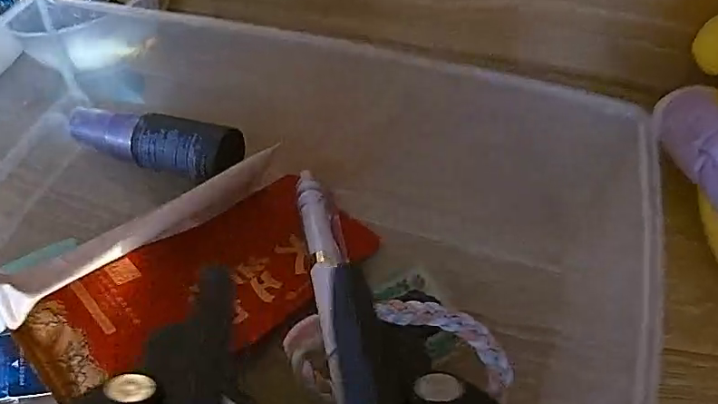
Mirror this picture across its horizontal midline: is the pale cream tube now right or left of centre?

left

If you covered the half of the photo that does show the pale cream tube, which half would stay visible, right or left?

right

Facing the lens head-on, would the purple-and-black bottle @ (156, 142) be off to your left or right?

right

